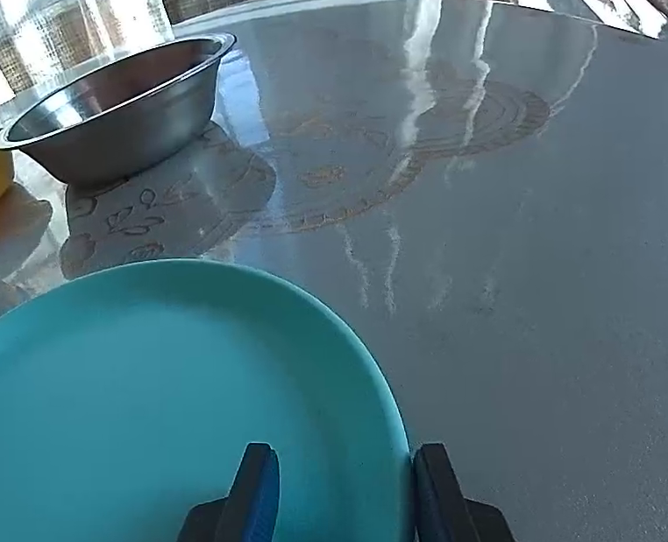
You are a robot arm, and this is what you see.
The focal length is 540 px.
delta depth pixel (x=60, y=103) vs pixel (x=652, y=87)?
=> 67 mm
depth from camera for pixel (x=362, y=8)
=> 591 mm
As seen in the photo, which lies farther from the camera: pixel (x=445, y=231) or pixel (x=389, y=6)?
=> pixel (x=389, y=6)
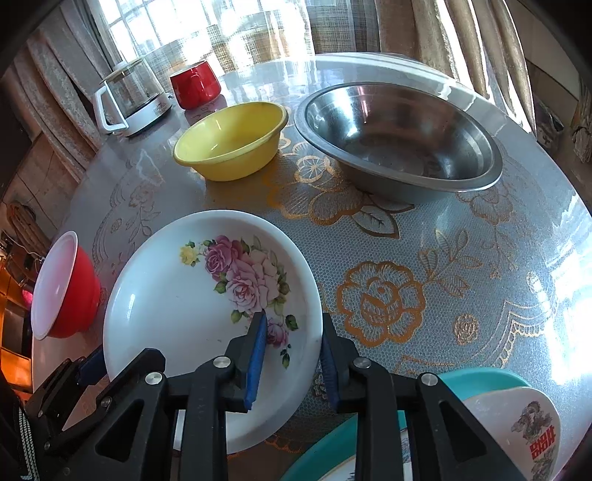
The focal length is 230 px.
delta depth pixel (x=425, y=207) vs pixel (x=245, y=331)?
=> 24 mm
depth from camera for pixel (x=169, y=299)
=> 148 mm
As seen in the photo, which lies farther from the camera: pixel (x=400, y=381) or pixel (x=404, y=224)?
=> pixel (x=404, y=224)
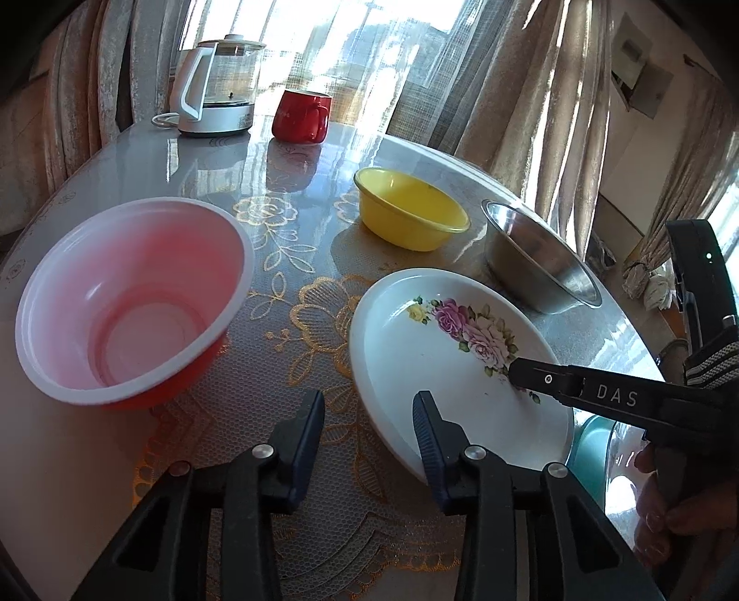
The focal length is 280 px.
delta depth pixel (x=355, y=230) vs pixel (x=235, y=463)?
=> 175 mm
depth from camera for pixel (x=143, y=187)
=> 199 mm
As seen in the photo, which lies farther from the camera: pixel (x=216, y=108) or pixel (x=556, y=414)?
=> pixel (x=216, y=108)
